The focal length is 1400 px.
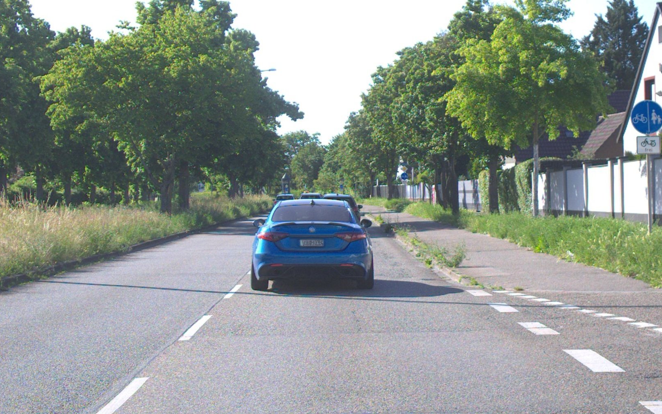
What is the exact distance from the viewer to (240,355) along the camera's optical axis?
12808 mm

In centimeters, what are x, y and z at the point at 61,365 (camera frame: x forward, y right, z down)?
(1234, -238, 138)

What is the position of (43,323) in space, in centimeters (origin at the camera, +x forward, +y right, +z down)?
(1619, -333, 134)

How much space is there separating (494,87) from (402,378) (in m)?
28.1

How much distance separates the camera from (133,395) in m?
10.4

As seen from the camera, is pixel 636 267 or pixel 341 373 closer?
pixel 341 373

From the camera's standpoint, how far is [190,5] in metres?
69.3

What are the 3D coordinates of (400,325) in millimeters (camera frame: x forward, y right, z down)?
(15590, 771, 1308)

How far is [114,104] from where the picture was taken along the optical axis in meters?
58.0

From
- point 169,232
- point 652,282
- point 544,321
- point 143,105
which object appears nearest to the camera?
point 544,321

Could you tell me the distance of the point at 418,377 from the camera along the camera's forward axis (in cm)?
1090

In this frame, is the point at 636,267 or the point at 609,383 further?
the point at 636,267

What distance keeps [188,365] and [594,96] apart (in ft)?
88.0

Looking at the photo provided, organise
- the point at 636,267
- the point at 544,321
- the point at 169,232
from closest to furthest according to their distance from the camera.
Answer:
the point at 544,321, the point at 636,267, the point at 169,232

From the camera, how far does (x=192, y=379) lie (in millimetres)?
10978

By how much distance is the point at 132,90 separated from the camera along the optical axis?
56.9 m

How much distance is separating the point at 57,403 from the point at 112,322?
6.38 meters

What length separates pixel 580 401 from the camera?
373 inches

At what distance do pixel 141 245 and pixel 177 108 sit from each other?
2148cm

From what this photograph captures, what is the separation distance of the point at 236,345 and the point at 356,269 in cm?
643

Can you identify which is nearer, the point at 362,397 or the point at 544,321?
the point at 362,397

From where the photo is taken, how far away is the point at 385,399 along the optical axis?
977 centimetres

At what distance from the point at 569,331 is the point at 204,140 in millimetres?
46665
